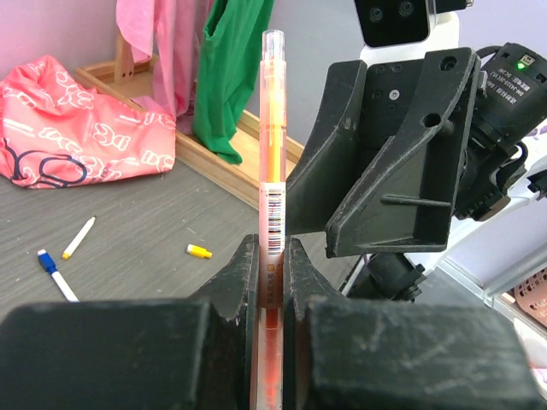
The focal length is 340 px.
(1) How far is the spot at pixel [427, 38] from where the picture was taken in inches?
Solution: approx. 7.7 in
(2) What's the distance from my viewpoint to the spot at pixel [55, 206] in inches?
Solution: approx. 20.3 in
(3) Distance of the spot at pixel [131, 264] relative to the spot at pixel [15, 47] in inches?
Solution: approx. 18.3 in
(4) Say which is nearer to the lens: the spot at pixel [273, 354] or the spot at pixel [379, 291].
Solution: the spot at pixel [273, 354]
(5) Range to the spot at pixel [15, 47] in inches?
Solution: approx. 23.7 in
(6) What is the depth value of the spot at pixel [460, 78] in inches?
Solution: approx. 6.1 in
